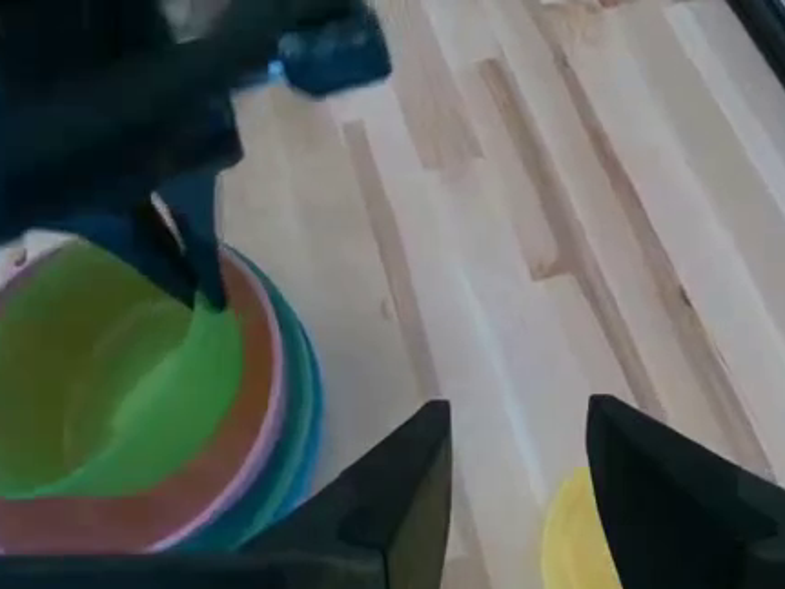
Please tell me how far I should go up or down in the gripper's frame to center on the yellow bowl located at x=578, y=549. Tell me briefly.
Move the gripper 164 mm down.
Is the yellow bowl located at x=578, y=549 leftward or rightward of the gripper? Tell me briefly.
Easy: right.
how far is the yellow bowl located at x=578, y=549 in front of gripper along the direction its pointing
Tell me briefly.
That'd be 156 mm.
